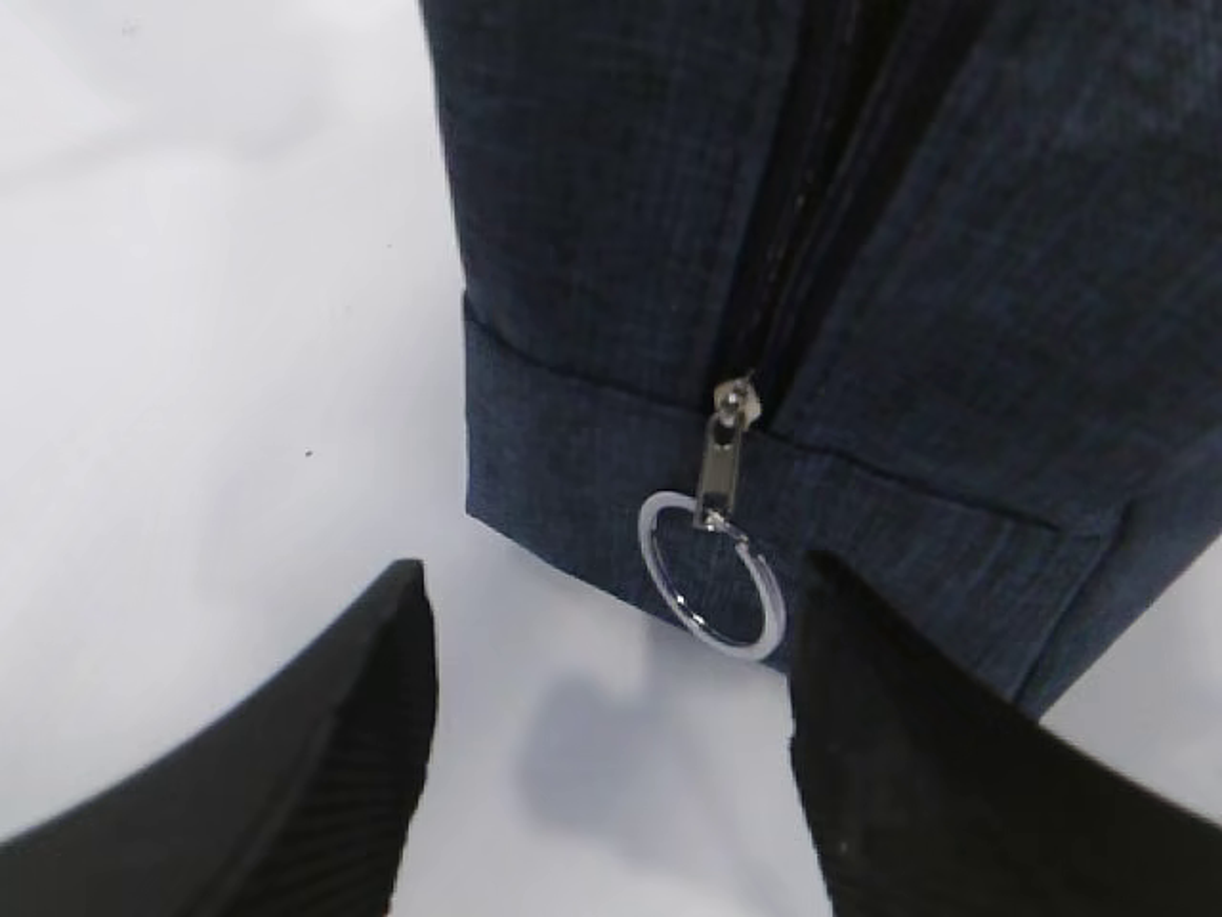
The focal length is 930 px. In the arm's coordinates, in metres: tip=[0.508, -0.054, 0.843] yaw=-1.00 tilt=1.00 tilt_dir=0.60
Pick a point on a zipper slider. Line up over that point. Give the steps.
Zipper slider: at (736, 402)
Going straight down, the gripper lands at: (624, 776)
Gap right in the image: about 0.018 m
Gap up in the image: about 0.025 m
Image right, in the arm's axes = (cos(yaw), sin(yaw)) = (cos(-1.00), sin(-1.00)) = (0.540, -0.841)
Image up, in the arm's axes = (-sin(yaw), cos(yaw)) = (0.841, 0.540)
Move = gap right * image right + gap up * image up = 0.018 * (0.540, -0.841) + 0.025 * (0.841, 0.540) = (0.031, -0.002) m
Goal = tip + move = (0.508, -0.054) + (0.031, -0.002) = (0.539, -0.056) m
Length of the move = sqrt(0.031^2 + (-0.002)^2) = 0.031 m
Lined up before the move (within 0.02 m)? 0.031 >= 0.02, so no
